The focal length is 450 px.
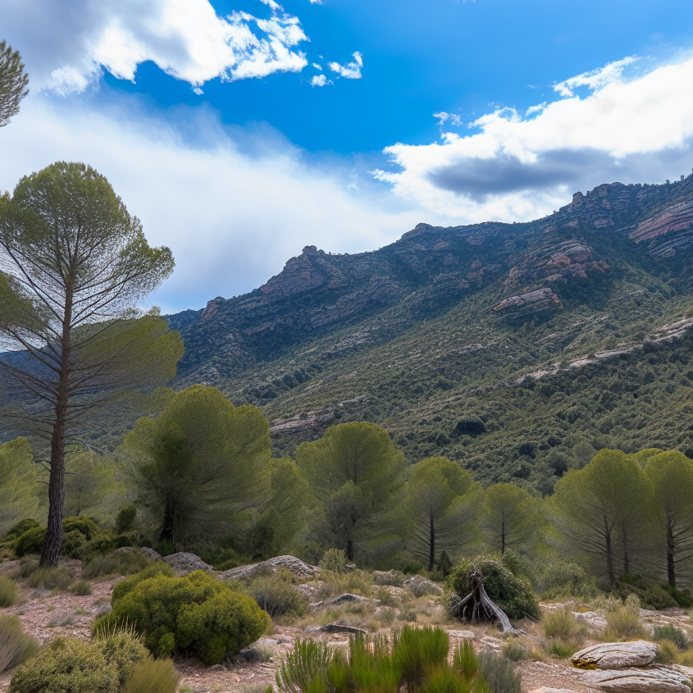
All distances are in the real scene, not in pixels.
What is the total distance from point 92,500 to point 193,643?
22337 mm

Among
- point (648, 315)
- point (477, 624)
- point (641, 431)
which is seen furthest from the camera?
point (648, 315)

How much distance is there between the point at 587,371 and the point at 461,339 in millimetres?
16996

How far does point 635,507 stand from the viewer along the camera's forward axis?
687 inches

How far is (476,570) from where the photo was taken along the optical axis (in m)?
9.38

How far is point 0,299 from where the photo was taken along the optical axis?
10794 mm

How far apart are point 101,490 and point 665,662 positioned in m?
25.3

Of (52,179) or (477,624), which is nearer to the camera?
(477,624)

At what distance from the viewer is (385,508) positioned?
21179 mm

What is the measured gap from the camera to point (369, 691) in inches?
115

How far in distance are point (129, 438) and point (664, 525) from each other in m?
20.7

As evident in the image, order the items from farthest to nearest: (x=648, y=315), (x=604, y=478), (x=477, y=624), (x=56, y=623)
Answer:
(x=648, y=315) → (x=604, y=478) → (x=477, y=624) → (x=56, y=623)

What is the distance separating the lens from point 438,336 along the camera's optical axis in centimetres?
6353

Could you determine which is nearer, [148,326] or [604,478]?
[148,326]

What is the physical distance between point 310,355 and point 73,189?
61.2 m

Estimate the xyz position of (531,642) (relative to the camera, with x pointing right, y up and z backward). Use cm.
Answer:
(312, -499, -766)

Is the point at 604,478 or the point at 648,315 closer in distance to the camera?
the point at 604,478

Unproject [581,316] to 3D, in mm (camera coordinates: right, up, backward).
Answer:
(34036, 4467, -64436)

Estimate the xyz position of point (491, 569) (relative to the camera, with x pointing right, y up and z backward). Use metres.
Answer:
(3.27, -5.00, -10.17)

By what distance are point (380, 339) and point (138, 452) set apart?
55.7 metres

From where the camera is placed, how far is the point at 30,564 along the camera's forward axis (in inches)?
463

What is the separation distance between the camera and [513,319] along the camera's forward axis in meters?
66.4

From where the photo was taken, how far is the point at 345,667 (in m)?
3.23
